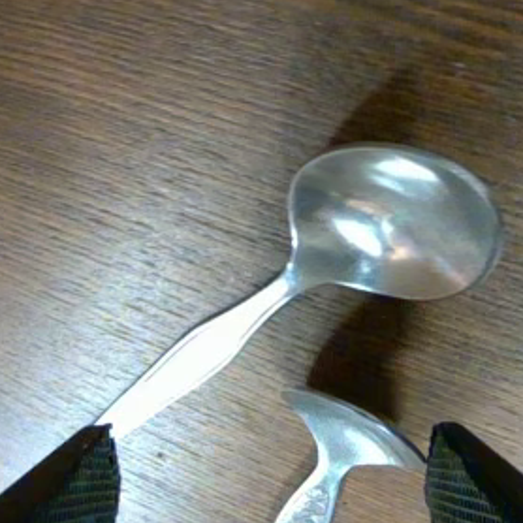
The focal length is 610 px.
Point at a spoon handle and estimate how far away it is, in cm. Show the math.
Position in the image: (209, 345)
Edge pixels: (184, 336), (213, 373)
Apparent size = sqrt((213 - 184)^2 + (373 - 336)^2) = 47 px
Physical size ≈ 1.0 cm
Depth = focal length * physical size / apparent size = 610 * 1.0 / 47 = 13.0 cm
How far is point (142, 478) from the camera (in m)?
0.165
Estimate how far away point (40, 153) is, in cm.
11.5
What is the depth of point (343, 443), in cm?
12.0
